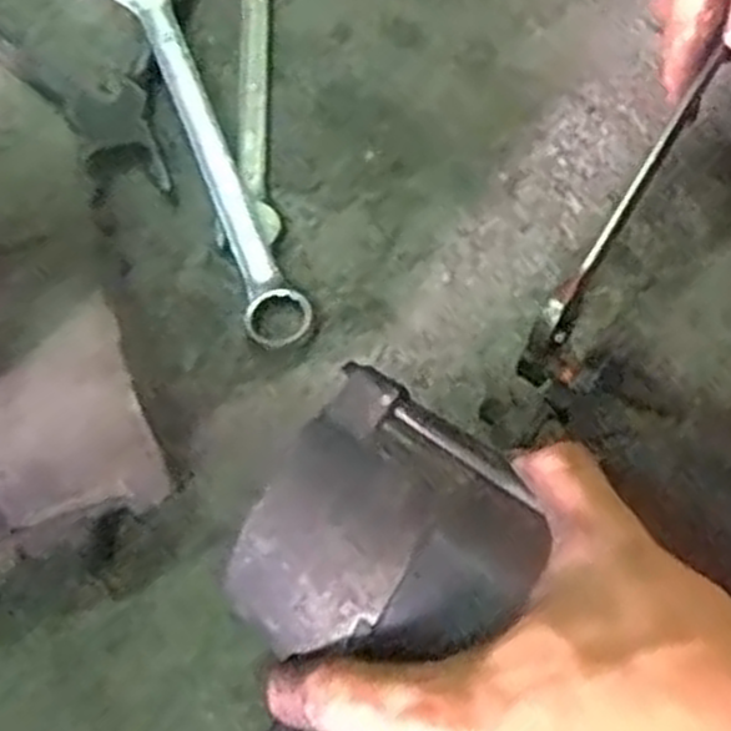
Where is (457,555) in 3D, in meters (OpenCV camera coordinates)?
(0.027, 0.053, 0.294)

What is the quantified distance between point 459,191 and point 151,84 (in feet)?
0.51

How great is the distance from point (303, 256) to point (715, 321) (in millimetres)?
182

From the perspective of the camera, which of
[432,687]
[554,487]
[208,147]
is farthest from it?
[208,147]

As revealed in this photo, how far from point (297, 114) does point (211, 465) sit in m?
0.17

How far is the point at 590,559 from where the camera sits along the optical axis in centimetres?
26.5

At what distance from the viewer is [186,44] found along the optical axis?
0.46m

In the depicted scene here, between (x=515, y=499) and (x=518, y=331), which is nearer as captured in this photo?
(x=515, y=499)

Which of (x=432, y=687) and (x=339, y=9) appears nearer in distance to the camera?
(x=432, y=687)

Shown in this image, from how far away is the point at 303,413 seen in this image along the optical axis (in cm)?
41.2

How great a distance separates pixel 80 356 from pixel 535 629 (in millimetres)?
168

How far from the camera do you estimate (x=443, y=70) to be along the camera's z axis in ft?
1.55

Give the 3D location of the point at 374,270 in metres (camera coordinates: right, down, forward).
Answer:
(0.005, -0.043, 0.437)

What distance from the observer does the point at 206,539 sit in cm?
39.6

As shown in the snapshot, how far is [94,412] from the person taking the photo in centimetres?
33.5

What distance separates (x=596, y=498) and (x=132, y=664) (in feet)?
0.63

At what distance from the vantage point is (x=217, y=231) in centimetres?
44.1

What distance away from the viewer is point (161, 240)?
1.440 ft

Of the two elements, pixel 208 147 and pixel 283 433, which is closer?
pixel 283 433

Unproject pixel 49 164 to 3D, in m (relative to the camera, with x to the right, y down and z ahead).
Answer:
(-0.144, -0.094, 0.462)

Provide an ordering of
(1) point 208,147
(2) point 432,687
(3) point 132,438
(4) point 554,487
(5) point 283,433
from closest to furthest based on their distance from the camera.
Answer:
(2) point 432,687, (4) point 554,487, (3) point 132,438, (5) point 283,433, (1) point 208,147

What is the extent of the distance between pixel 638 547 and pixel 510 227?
204 mm

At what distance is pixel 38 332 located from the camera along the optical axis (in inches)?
12.97
